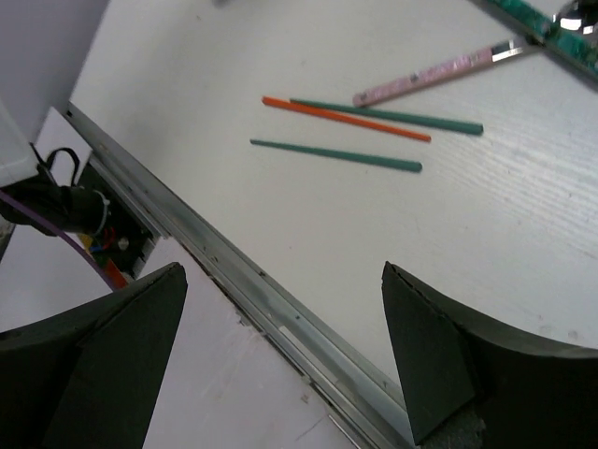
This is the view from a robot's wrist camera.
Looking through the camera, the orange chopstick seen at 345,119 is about 338 millimetres away.
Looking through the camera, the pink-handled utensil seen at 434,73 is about 297 millimetres away.
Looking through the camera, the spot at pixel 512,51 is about 271 millimetres away.
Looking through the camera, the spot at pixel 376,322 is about 303 millimetres away.
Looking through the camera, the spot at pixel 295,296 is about 349 millimetres away.
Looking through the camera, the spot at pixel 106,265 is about 517 millimetres away.
